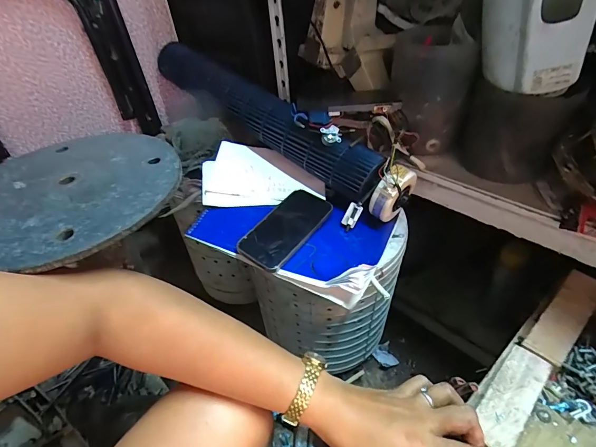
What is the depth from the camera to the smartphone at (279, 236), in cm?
53.3
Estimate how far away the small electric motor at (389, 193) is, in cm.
53.0
